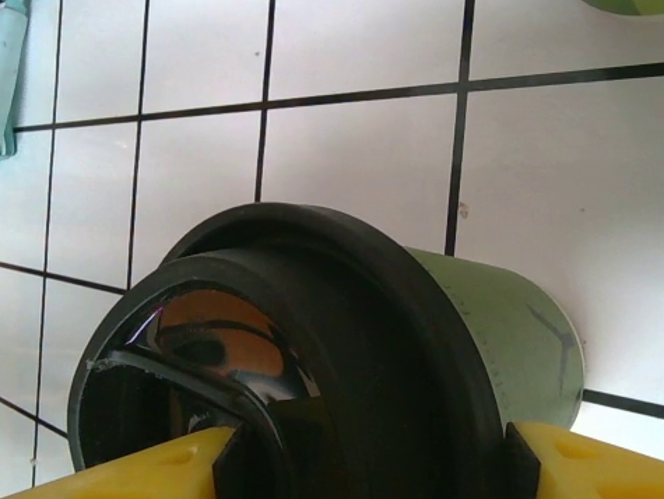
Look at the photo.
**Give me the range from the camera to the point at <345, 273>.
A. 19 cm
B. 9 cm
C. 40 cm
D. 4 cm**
B

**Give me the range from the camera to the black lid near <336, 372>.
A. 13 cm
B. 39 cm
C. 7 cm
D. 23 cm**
C

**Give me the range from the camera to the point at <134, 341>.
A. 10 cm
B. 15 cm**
A

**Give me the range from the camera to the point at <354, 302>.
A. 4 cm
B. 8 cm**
B

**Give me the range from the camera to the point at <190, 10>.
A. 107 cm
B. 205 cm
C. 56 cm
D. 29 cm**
D

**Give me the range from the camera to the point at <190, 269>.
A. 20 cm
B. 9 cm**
B

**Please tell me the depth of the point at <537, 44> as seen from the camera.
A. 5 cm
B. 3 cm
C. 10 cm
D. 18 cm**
D

